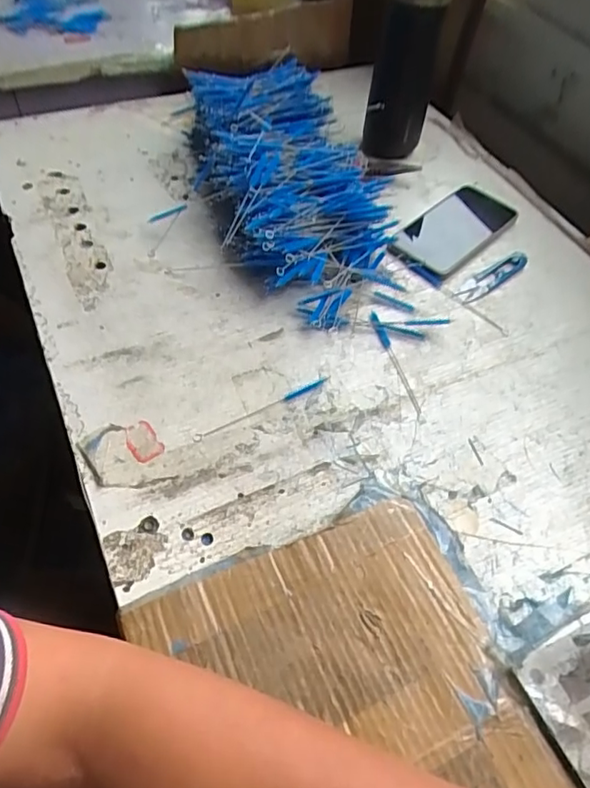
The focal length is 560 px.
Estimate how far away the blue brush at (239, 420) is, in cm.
46.9
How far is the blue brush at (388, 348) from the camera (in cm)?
51.2
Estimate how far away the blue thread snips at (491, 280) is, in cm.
59.0
